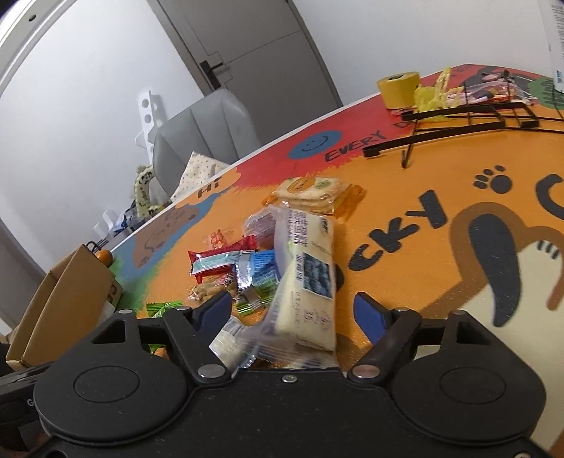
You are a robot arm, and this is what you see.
(1) how far away is the surface at (x=242, y=147) from the surface at (x=296, y=24)
(1) 0.783 meters
(2) 1.259 meters
Solution: (2) 1.259 meters
(2) Say the depth of the surface at (x=242, y=147).
(1) 0.592 meters
(2) 0.953 meters
Solution: (2) 0.953 meters
(3) Tell me whether the surface at (x=370, y=328) is closer to the camera than the surface at (x=252, y=141).
(1) No
(2) Yes
Solution: (2) Yes
(4) What distance is the surface at (x=431, y=303) from the camera at?
(1) 0.144 meters
(2) 0.269 meters
(3) 0.502 meters
Solution: (1) 0.144 meters
(5) Say how much deeper the surface at (x=168, y=113) sits than the surface at (x=337, y=140).
(1) 1.207 meters
(2) 0.582 meters
Solution: (1) 1.207 meters
(6) In this picture, how far from the camera is the surface at (x=296, y=24)?
(1) 2.963 meters
(2) 1.425 meters
Solution: (2) 1.425 meters
(7) In the actual world, the surface at (x=431, y=303) is how far from the surface at (x=168, y=113)?
(1) 1.952 meters
(2) 3.577 meters
Solution: (1) 1.952 meters
